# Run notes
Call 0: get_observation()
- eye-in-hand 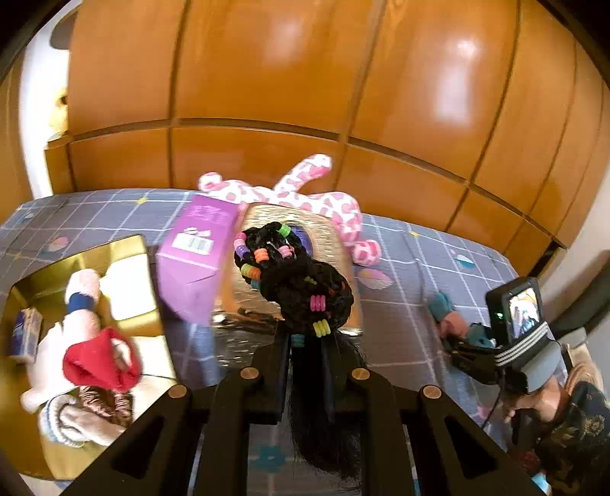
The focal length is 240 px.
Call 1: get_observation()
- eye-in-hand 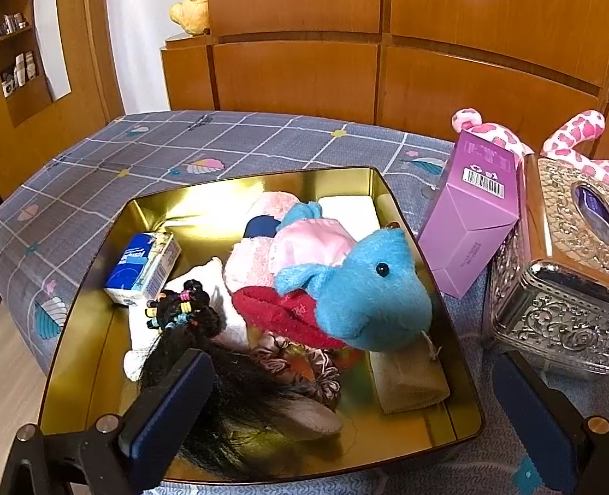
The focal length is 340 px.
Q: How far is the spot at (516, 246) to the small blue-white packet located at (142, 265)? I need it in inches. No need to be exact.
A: 12
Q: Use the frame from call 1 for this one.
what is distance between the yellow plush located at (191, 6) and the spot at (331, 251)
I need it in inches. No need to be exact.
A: 30
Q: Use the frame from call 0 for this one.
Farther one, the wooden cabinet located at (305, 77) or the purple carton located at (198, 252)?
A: wooden cabinet
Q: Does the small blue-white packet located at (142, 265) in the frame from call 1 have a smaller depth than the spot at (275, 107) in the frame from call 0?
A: yes
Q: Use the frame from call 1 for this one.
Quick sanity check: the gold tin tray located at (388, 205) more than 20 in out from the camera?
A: no
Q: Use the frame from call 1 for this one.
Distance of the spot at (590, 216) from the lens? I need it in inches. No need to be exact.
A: 7
